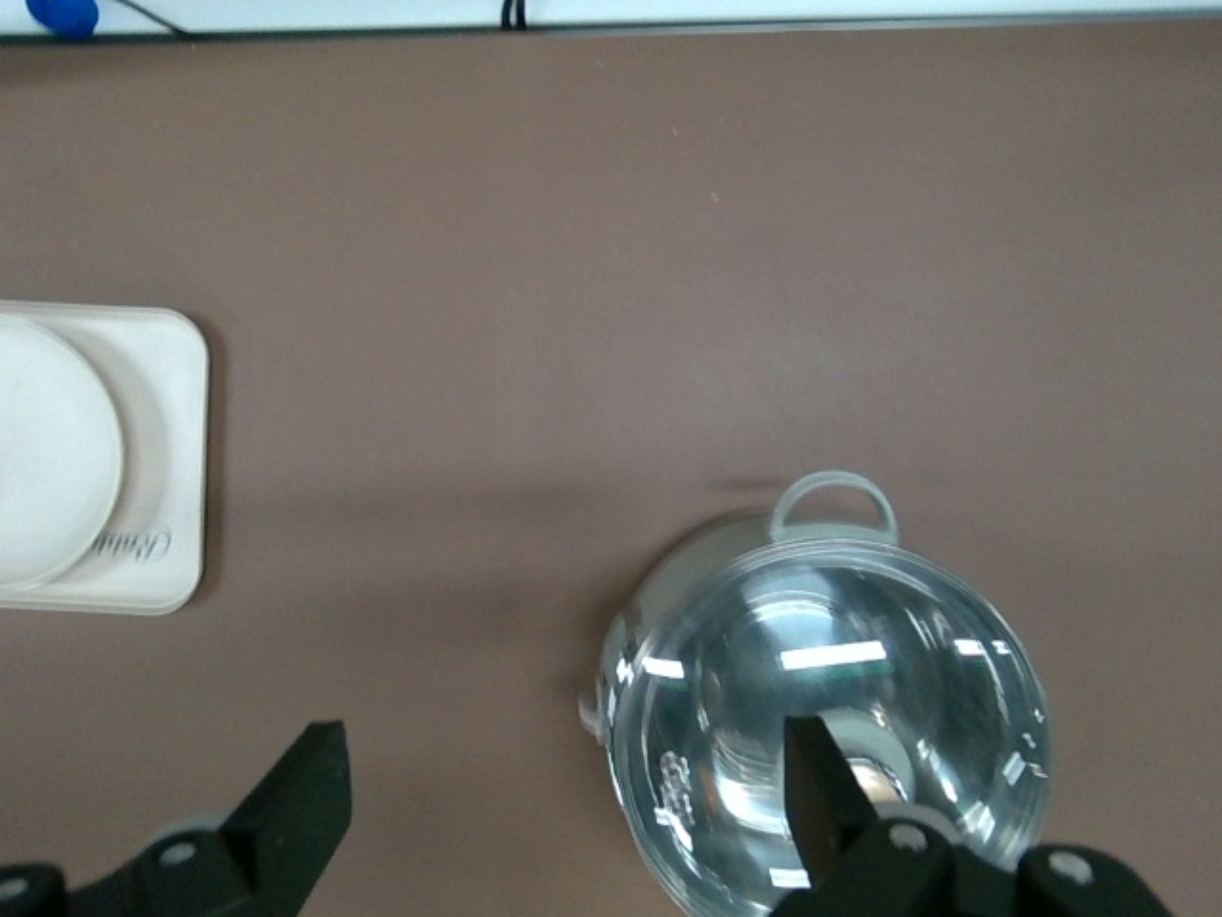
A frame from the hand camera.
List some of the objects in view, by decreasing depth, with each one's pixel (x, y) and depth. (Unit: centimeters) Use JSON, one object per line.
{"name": "white electric hot plate", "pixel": [62, 442], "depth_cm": 53.2}
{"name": "glass pot lid", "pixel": [934, 705], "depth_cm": 45.5}

